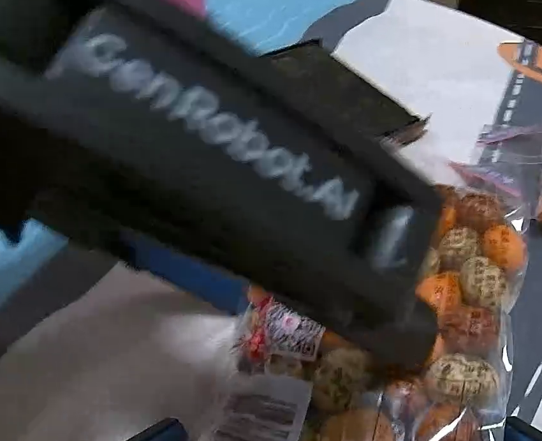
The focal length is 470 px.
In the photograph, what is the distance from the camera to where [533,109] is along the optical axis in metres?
0.279

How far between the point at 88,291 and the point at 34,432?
64mm

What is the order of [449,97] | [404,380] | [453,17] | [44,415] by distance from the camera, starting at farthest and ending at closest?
[453,17] → [449,97] → [44,415] → [404,380]

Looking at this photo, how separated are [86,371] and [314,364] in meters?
0.088

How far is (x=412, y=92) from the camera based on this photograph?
28.8 centimetres

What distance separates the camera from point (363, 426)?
4.40 inches

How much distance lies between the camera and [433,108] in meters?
0.274

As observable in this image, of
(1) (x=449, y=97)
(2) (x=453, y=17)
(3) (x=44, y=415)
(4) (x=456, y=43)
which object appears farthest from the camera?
(2) (x=453, y=17)

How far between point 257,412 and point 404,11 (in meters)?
0.386

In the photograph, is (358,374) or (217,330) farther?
(217,330)

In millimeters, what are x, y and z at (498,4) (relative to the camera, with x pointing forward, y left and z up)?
(1230, -652, 696)

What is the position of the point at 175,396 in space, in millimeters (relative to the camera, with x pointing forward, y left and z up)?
(149, 33, -57)

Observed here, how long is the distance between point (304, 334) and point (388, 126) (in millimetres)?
139

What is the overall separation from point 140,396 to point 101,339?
0.031 m

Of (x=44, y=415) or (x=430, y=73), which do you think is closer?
(x=44, y=415)

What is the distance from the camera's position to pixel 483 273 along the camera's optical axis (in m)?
0.138

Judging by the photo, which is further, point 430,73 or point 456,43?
point 456,43

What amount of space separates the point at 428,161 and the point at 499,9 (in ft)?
4.377

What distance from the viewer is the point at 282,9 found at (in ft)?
1.316

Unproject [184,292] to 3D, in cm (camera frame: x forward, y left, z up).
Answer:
(18.1, 3.4, -2.7)

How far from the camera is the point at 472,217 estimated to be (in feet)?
0.496

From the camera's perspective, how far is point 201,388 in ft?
0.493

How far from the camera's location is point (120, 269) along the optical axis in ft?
0.638
